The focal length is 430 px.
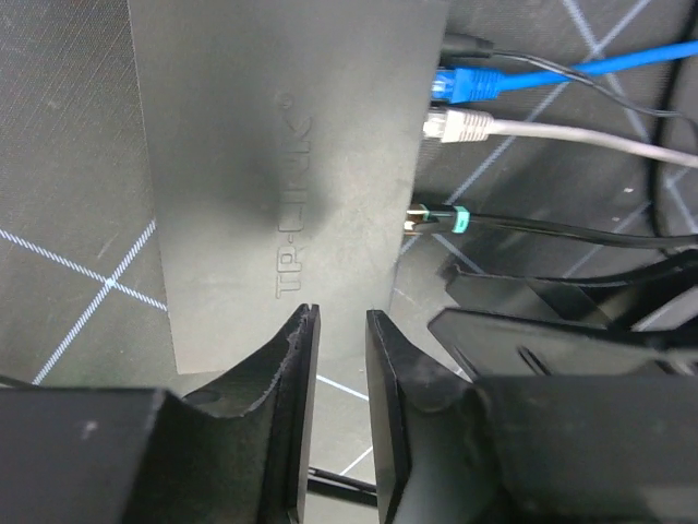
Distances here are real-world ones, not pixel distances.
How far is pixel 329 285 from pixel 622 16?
173 millimetres

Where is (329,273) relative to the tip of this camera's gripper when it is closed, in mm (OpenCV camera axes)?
(-5, -14, 37)

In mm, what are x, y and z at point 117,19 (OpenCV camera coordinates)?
(-78, -82, 141)

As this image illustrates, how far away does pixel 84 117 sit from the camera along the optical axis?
0.503 feet

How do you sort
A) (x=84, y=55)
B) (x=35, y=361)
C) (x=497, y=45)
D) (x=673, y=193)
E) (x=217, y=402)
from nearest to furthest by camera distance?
(x=217, y=402)
(x=84, y=55)
(x=497, y=45)
(x=35, y=361)
(x=673, y=193)

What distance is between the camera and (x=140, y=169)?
0.550 feet

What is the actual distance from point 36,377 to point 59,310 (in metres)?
0.044

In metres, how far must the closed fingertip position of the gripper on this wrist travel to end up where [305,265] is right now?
0.040

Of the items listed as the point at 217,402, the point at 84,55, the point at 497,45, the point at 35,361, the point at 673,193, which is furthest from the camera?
the point at 673,193

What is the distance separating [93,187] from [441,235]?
0.159 metres

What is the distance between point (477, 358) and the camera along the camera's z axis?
6.99 inches

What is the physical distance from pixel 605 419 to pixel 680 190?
0.284m

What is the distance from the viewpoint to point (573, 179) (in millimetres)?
225

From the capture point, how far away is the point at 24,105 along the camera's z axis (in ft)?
0.482

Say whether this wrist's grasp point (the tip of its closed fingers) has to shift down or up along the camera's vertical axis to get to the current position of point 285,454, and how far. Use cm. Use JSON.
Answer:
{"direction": "down", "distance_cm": 1.7}

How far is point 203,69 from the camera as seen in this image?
133 millimetres

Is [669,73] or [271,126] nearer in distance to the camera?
[271,126]

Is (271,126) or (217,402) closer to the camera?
(217,402)

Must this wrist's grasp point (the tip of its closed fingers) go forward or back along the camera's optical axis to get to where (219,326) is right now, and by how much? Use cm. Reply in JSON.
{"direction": "forward", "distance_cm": 3.7}

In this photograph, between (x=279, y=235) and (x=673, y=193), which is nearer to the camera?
(x=279, y=235)

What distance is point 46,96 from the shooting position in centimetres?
14.7

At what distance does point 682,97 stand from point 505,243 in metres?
0.112

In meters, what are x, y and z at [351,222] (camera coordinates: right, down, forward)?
(0.001, -0.017, 0.176)

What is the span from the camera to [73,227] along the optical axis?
0.567ft

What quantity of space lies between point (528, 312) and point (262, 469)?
6.00 inches

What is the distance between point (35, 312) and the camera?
188 mm

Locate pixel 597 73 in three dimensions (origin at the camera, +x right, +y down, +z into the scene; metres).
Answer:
(0.112, -0.086, 0.192)
